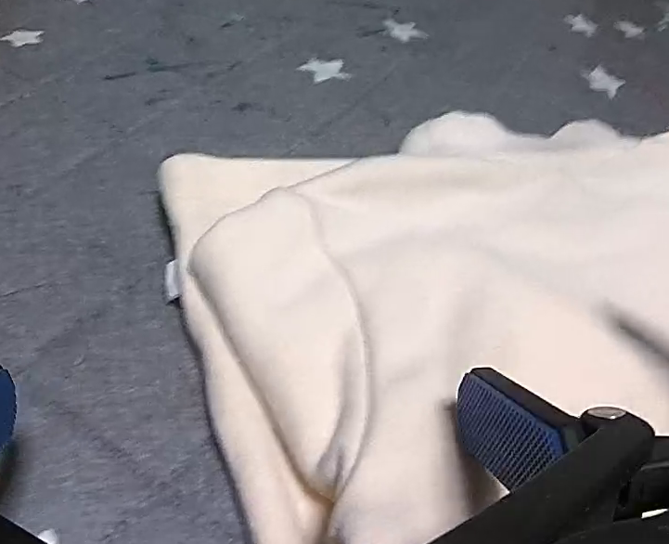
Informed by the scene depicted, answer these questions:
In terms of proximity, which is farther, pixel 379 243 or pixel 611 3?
pixel 611 3

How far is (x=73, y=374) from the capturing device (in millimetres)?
186

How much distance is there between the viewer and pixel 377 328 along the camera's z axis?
0.616ft

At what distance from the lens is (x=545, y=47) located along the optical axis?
37.8 cm

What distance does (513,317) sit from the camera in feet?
0.653

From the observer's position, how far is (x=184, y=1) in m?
0.347

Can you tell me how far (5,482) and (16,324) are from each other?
53 mm

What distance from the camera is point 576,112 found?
333 mm

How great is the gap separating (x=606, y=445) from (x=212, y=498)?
0.111m

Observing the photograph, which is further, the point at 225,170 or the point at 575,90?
the point at 575,90

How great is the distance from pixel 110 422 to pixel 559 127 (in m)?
0.247

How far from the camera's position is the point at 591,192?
0.259 metres

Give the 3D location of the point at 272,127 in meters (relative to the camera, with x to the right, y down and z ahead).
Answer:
(-0.025, -0.059, 0.279)

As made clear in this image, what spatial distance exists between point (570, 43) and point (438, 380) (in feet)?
0.965

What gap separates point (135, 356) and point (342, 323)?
0.201 ft

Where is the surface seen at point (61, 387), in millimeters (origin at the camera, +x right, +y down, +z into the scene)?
(-76, 34, 183)

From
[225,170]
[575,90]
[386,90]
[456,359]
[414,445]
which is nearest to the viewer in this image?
[414,445]

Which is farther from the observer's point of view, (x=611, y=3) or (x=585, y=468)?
(x=611, y=3)

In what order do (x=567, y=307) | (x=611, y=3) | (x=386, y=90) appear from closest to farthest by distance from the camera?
(x=567, y=307), (x=386, y=90), (x=611, y=3)

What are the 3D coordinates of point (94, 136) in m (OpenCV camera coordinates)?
(-0.094, -0.053, 0.257)

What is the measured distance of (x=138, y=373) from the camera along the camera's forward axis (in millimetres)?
191

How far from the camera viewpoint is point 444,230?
0.736 ft

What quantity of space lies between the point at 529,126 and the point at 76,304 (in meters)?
0.220
